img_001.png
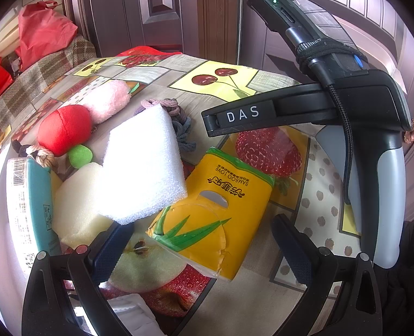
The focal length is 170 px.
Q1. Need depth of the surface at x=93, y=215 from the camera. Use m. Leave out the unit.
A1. 0.081

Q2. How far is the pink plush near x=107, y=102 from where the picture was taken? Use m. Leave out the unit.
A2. 0.153

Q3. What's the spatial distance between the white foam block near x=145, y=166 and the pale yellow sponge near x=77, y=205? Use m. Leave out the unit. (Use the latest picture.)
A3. 0.059

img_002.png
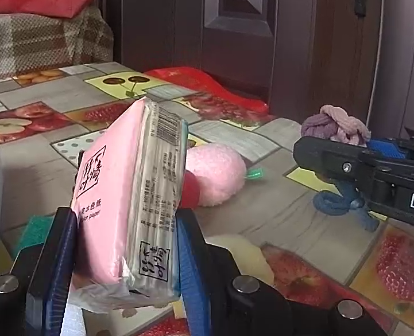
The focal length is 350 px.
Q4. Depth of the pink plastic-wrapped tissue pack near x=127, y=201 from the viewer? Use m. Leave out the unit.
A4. 0.104

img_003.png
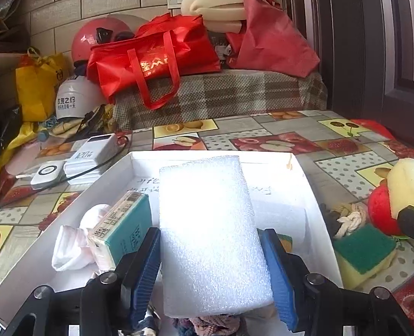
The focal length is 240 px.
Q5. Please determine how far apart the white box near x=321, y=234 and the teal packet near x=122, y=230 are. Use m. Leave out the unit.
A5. 0.159

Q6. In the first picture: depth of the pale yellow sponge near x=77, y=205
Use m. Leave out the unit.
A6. 0.085

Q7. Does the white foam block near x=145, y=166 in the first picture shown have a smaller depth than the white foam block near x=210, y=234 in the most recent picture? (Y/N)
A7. Y.

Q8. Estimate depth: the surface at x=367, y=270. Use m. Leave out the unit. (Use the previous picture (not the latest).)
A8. 0.243

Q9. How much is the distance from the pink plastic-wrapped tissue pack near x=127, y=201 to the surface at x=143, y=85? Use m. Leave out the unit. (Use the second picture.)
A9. 0.508

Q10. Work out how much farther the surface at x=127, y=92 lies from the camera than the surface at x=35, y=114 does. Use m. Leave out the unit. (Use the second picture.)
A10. 0.101

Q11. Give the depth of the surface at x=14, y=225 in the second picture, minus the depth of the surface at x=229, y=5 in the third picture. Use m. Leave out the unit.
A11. -0.420

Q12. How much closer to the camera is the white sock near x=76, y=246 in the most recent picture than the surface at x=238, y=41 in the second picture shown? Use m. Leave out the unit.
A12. 0.638

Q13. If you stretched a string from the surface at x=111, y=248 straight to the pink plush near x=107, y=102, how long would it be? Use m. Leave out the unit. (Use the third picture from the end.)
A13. 0.155

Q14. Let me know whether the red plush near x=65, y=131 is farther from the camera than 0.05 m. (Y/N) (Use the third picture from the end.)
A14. Y.

